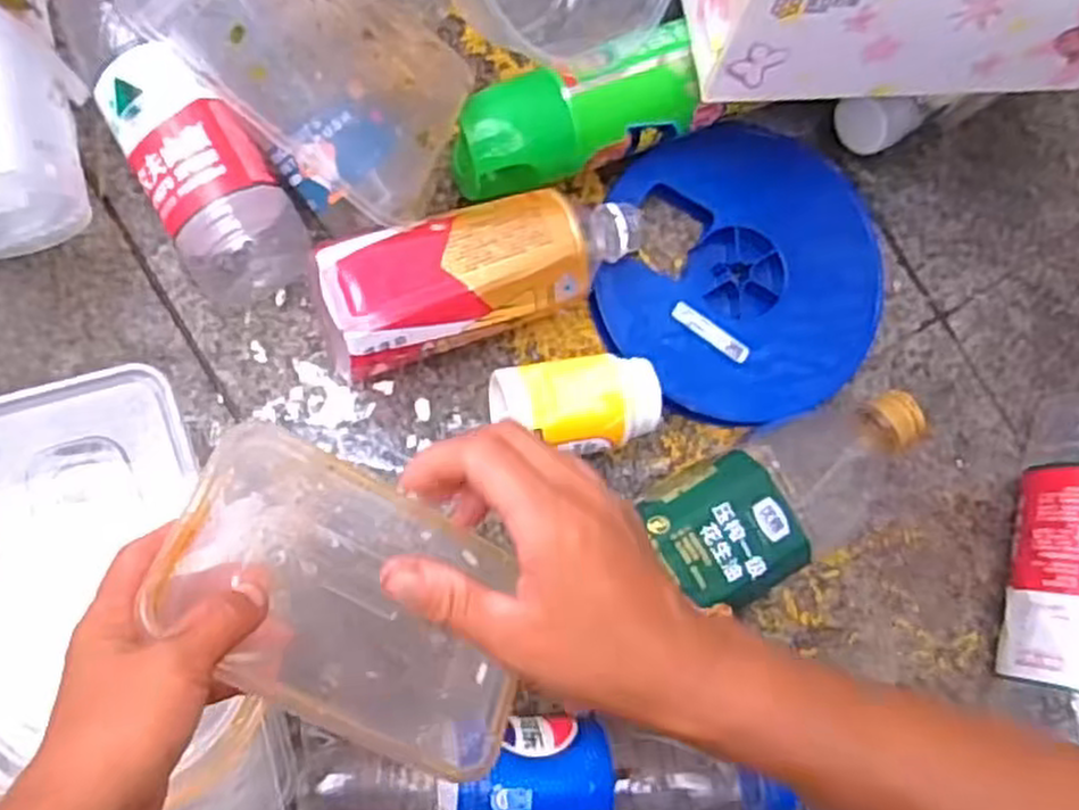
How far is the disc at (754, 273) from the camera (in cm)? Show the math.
Edge pixels: (738, 122), (738, 427)
True span ≈ 18.1 cm
Span in pixels = 427 - 122 = 305 px
Focal length ≈ 850 px
Depth = focal length × true span / span in pixels = 850 × 18.1 / 305 = 50.4 cm
